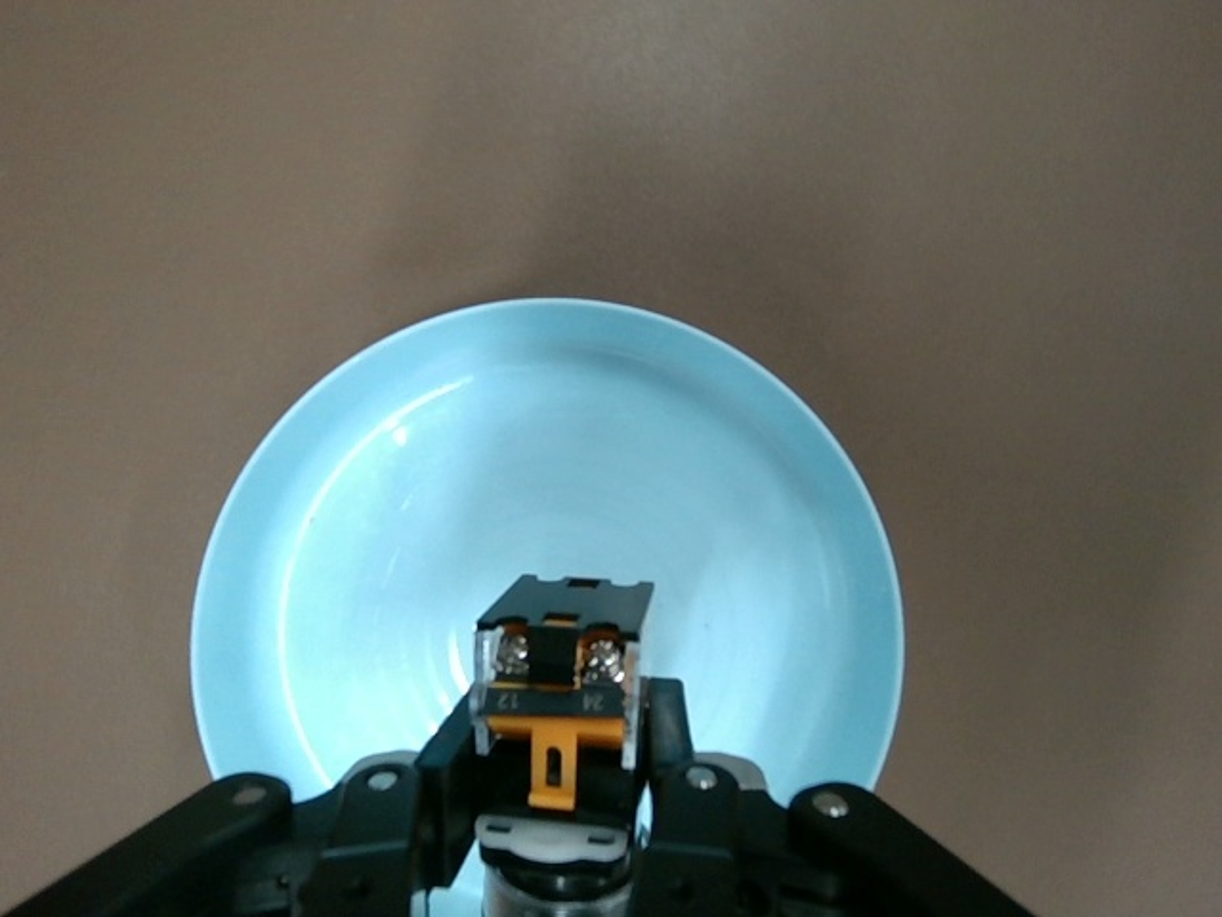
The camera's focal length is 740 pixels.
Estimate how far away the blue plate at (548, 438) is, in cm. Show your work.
Actual span ≈ 17.7 cm
Opposite edges: (209, 547), (889, 552)
Span in the image = sqrt((889 - 209)^2 + (552 - 547)^2) = 680 px
Distance from the camera = focal length * actual span / span in the image = 740 * 17.7 / 680 = 19.3 cm
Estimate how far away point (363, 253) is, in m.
0.207
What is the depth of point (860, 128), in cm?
21.3
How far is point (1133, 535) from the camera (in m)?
0.223
